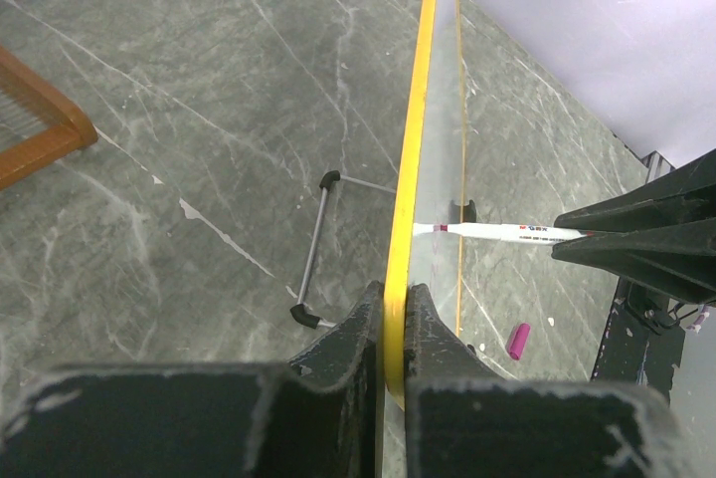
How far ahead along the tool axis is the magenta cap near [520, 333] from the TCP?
13.4cm.
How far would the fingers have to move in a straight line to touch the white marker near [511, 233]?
10.3cm.
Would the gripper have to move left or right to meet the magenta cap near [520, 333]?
Right.
